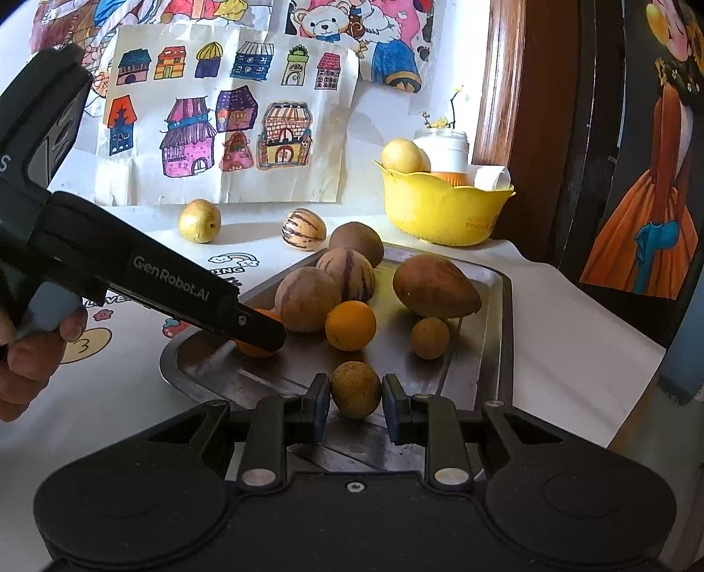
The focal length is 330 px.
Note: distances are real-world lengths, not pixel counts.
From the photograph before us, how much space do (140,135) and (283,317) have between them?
343 mm

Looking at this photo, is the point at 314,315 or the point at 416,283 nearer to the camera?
the point at 314,315

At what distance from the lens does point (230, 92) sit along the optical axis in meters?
0.348

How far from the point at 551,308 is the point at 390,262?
191 mm

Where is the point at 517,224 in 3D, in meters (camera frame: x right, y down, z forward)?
(0.303, -0.149, 0.552)

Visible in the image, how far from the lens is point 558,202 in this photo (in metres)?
0.588

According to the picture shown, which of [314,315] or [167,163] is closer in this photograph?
[314,315]

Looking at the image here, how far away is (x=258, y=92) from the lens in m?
0.372

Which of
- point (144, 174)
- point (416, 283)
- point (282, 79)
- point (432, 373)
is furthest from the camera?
point (282, 79)

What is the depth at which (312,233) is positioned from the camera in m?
0.360

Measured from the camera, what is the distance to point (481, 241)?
44.4 centimetres

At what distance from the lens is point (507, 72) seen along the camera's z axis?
400mm

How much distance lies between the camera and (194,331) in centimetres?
20.0

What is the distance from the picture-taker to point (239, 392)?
0.575ft

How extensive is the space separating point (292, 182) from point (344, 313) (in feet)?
1.054

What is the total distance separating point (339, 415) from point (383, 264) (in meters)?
0.227

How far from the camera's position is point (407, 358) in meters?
0.219

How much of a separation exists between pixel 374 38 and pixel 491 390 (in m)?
0.522

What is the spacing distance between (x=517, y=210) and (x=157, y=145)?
1.941 feet

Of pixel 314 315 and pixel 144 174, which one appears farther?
pixel 144 174

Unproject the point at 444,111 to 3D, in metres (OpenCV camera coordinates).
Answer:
(0.155, -0.334, 0.488)

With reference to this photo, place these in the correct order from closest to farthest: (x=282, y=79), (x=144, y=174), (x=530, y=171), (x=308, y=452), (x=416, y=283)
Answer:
(x=308, y=452) < (x=416, y=283) < (x=144, y=174) < (x=282, y=79) < (x=530, y=171)

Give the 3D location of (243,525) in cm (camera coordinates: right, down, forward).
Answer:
(-1.8, 3.6, 4.2)
